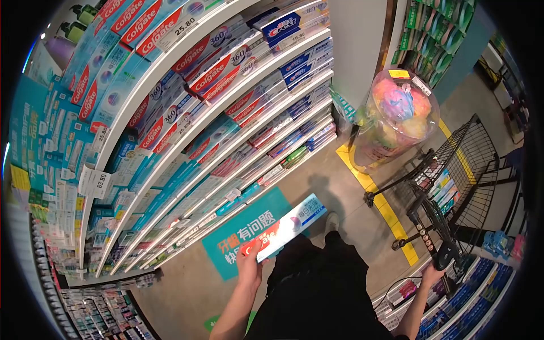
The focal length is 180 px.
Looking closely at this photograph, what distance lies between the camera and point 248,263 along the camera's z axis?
365 mm

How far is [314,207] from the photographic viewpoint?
395 mm

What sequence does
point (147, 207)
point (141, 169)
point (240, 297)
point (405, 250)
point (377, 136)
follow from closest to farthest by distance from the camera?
point (240, 297), point (141, 169), point (377, 136), point (147, 207), point (405, 250)

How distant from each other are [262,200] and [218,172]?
795mm

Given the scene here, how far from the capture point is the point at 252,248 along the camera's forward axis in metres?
0.382

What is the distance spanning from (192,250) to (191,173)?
1394 millimetres

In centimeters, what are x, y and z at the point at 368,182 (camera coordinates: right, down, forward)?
(79.5, 8.7, 125.3)

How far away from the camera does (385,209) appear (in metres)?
1.168

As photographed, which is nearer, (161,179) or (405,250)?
(161,179)

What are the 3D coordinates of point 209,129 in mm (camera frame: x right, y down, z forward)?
(-222, -153, 595)

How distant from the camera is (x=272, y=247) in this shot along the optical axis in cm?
38.6

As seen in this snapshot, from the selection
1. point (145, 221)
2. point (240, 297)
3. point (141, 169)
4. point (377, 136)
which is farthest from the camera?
point (145, 221)

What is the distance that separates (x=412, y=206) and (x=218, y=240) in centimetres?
162.4

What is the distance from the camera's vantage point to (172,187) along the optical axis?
709 mm

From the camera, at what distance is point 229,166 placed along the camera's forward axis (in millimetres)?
831

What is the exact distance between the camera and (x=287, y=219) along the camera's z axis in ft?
1.323

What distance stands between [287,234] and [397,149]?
56.2 centimetres

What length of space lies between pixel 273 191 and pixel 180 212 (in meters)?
0.813

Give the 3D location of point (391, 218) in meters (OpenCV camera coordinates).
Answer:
(0.990, 0.386, 1.140)

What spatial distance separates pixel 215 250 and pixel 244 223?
0.468 metres

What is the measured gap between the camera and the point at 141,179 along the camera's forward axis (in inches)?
19.93

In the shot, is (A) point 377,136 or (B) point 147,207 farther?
(B) point 147,207

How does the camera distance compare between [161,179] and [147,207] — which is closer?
[161,179]
